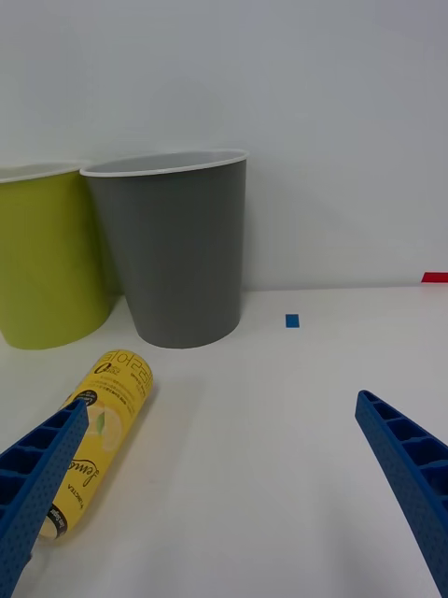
- What depth would a depth sensor at the camera report for the bottle at (107, 406)?
- Its depth is about 31.9 centimeters.
- Relative to the camera, is the spot at (70, 223) farther off than the spot at (267, 496)? (Y/N)
- Y.
- Does the spot at (272, 494) or the spot at (343, 334) sit farther from the camera?
- The spot at (343, 334), I'd say.
- Guess how far the spot at (259, 121) is from the lens.
- Roughly 51.6 centimeters.
- The spot at (277, 131) is how far from the camera?
- Looks like 52.0 centimeters.
- What distance separates the spot at (301, 249) from the camera?
- About 60.3 centimeters.
- What distance is there between the spot at (259, 121) and the bottle at (107, 406)?
- Best guess: 42.8 centimeters.
